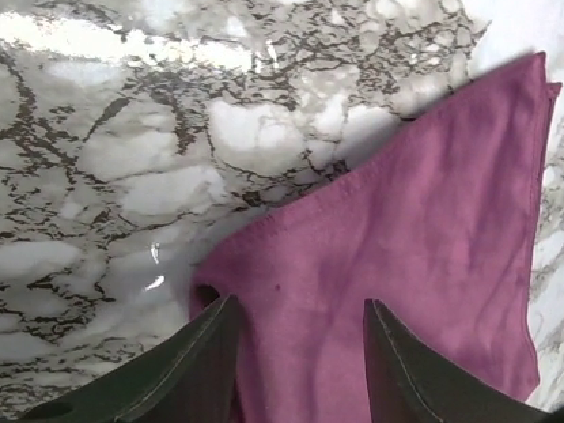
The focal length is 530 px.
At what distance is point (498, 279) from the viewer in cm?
32.0

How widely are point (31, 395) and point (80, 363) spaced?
14mm

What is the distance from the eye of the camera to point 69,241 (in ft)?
0.459

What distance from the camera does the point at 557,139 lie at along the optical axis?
334 mm

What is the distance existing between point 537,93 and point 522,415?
0.843ft

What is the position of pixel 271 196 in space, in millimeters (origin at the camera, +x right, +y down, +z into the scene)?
(-3, -5, 182)

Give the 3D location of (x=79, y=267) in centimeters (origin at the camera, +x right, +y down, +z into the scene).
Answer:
(-5.3, 1.5, 14.3)

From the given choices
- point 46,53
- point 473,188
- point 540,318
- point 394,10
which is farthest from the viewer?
point 540,318

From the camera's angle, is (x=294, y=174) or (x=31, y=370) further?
(x=294, y=174)

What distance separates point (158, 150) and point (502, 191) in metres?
0.213

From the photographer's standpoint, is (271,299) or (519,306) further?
(519,306)

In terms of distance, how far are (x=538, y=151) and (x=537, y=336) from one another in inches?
6.88

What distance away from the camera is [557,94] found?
0.302m

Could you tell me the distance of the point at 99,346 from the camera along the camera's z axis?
0.152 meters

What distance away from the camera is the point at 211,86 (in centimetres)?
15.7

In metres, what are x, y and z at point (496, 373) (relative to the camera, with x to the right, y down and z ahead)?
(0.148, 0.112, 0.351)

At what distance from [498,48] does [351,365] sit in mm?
167

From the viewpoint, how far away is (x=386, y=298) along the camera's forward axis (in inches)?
9.47

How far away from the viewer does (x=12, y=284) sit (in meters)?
0.133

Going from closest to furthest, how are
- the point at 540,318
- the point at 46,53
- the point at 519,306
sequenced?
1. the point at 46,53
2. the point at 519,306
3. the point at 540,318

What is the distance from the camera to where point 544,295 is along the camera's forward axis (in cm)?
39.1

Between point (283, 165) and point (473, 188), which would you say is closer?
point (283, 165)

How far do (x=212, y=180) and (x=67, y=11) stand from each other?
59mm
